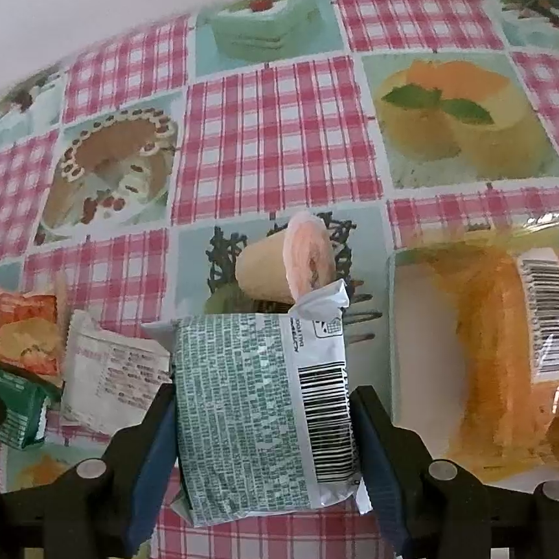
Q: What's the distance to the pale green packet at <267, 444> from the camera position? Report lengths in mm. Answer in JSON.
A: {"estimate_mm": 98}
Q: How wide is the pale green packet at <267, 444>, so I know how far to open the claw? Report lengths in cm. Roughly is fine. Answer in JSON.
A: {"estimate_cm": 5}
